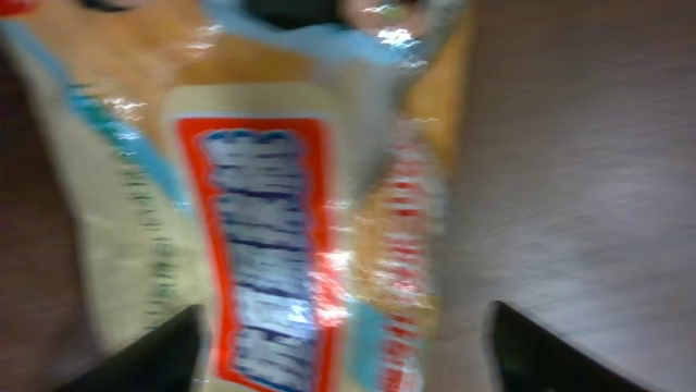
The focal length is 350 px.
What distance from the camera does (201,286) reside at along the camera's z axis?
113mm

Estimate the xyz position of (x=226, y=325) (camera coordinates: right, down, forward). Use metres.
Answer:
(-0.039, 0.041, 0.112)

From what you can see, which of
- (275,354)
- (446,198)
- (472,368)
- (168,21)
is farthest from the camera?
(472,368)

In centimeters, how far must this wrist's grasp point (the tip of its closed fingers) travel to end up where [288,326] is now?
2.0

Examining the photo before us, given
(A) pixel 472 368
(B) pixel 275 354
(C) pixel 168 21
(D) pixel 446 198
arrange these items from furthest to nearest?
(A) pixel 472 368, (D) pixel 446 198, (B) pixel 275 354, (C) pixel 168 21

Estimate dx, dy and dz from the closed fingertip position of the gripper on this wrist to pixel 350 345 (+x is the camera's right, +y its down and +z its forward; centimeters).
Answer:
(0.1, 0.7, 0.2)

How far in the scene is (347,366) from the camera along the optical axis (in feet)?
0.322

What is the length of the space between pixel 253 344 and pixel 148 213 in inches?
2.05

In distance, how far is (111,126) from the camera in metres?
0.094

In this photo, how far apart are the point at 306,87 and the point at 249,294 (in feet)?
0.209

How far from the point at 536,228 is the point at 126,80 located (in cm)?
14.9

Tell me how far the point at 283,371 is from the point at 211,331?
0.090 feet

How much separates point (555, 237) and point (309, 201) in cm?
11.2

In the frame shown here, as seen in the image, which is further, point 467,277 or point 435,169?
point 467,277

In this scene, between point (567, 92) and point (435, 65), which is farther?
point (567, 92)

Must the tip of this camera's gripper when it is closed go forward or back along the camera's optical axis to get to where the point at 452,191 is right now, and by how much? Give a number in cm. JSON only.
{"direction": "forward", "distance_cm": 4.0}

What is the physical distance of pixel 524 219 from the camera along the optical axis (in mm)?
141

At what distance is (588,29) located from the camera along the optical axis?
0.118 m

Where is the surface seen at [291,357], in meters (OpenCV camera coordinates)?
(-0.017, 0.048, 0.105)

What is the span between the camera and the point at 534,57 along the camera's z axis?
0.120 metres

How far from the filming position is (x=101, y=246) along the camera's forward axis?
0.398 feet

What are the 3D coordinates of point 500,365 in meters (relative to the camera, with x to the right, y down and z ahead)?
(0.037, 0.041, 0.086)

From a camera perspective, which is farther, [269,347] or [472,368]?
[472,368]

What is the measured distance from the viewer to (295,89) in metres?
0.078

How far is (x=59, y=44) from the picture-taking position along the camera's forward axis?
84 millimetres

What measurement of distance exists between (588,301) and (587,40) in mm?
111

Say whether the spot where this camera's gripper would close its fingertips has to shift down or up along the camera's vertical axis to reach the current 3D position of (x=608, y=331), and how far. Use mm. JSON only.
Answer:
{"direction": "down", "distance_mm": 30}
